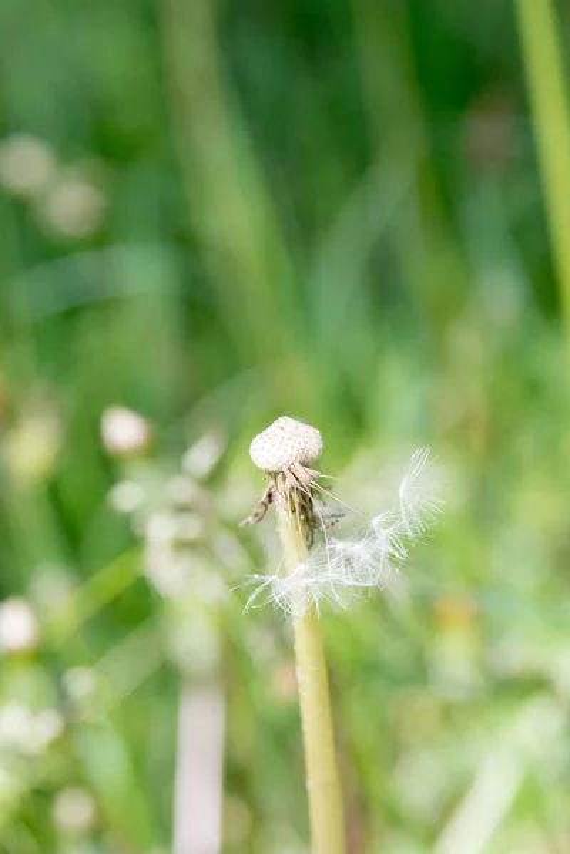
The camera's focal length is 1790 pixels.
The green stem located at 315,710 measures 0.4 centimetres across.
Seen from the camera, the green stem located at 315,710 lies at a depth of 23.8 centimetres.
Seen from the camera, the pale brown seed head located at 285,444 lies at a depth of 23.0 centimetres.
